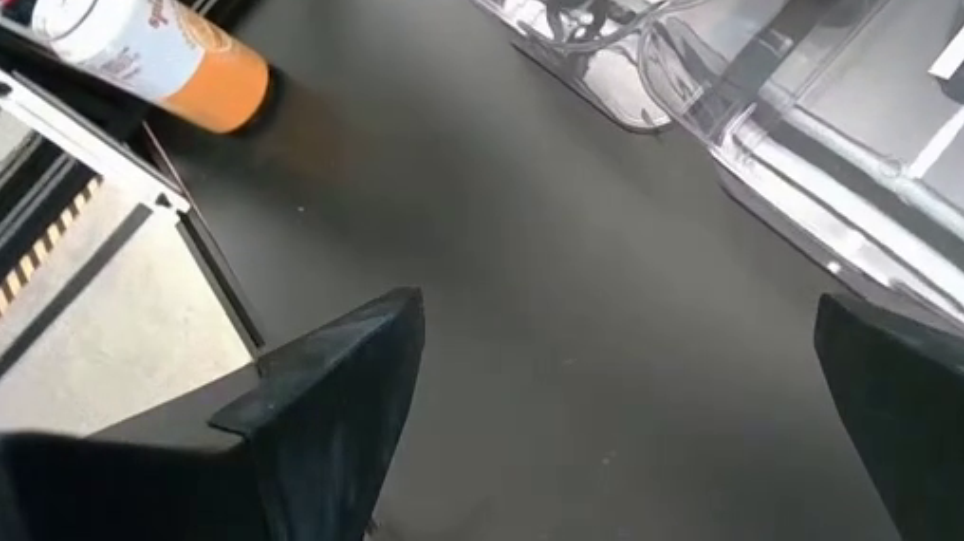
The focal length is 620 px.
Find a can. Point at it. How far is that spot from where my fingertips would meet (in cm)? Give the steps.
Where the fingertips would meet: pixel (624, 306), depth ≈ 10.9 cm
Can: pixel (112, 21), depth ≈ 34.3 cm
Forward = object depth − fingertip depth = 34.3 − 10.9 = 23.4 cm
Right of the fingertips ≈ -26.6 cm
Down from the fingertips ≈ -12.0 cm
Total distance = √(forward² + right² + down²) = √(23.4² + (-26.6)² + (-12.0)²) = 37.4 cm
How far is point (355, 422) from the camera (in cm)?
8.0
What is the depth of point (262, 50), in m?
0.473
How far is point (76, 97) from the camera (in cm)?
45.3
